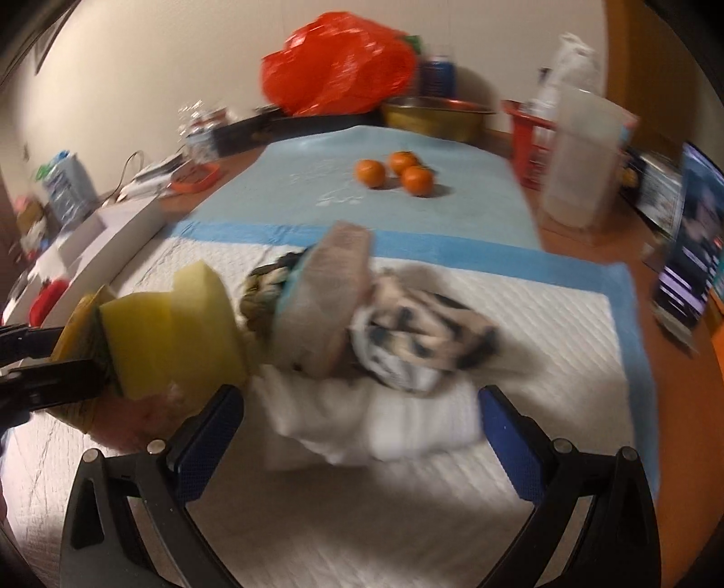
Determine whether the surface at column 463, row 478 is positioned farther from the camera than the surface at column 378, row 141. (Y/N)
N
What's the camera's distance to the surface at column 277, row 267 (mm)?
approximately 146 mm
Estimate the camera's range to the surface at column 319, row 174. Use mm.
approximately 319 mm
I want the one farther from the camera, the surface at column 419, row 310 or the surface at column 369, row 154.
the surface at column 369, row 154
What's the camera depth reading for the surface at column 327, row 314 (mm)?
approximately 98 mm
